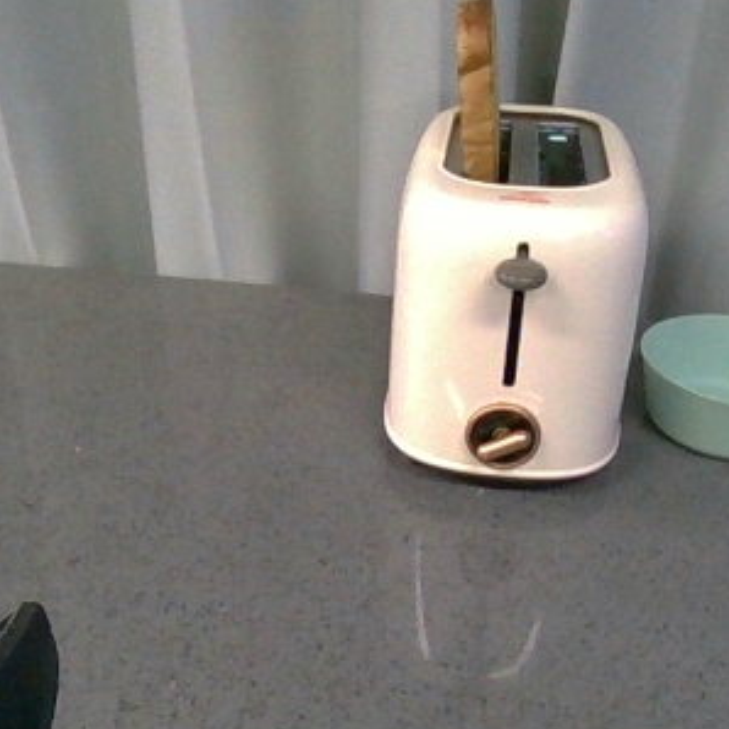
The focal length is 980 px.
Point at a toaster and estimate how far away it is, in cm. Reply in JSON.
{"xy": [522, 267], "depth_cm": 45.0}
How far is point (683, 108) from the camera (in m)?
0.656
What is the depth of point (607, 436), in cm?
53.7
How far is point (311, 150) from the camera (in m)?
0.740
